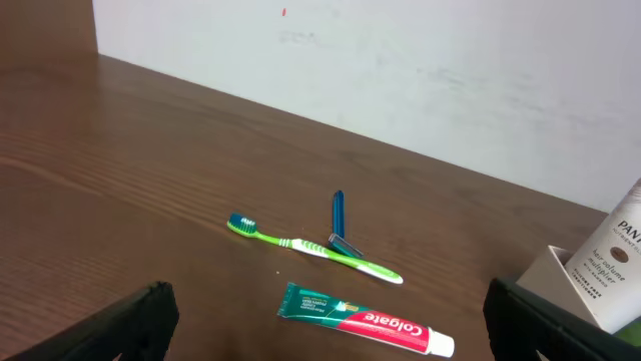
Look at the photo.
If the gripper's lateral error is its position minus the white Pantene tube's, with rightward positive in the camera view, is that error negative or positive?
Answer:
negative
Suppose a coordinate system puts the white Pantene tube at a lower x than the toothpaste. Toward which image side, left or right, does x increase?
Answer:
left
